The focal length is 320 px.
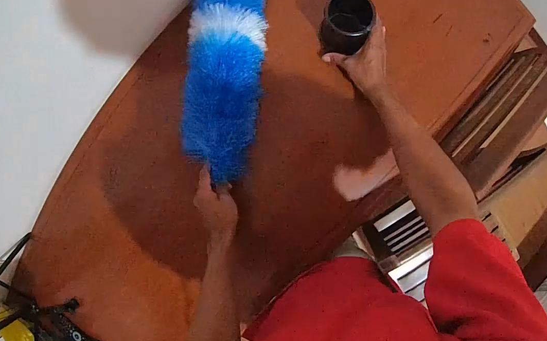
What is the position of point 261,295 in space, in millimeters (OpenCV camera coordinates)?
(-29, 264, 636)

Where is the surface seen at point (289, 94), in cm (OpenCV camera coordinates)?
(3.1, -14.7, 60.8)

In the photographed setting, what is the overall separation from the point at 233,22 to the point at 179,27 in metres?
0.172

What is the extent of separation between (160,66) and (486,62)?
0.716m

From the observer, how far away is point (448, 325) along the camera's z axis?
0.229 m

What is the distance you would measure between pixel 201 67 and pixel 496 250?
0.546 m

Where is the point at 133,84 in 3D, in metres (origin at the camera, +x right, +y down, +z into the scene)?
(-0.320, -0.190, 0.652)

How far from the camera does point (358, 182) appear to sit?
0.611 meters

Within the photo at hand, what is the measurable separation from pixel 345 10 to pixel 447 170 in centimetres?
36.5

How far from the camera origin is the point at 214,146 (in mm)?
571

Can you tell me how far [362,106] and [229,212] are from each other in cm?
32.0

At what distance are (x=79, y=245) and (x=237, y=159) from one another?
19.84 inches

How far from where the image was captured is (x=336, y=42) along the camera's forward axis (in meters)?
0.554

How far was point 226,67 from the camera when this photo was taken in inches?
21.64

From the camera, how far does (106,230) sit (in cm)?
68.5

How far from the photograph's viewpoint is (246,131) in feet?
1.940

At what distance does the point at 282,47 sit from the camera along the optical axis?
0.601 meters

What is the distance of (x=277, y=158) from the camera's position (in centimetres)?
62.2
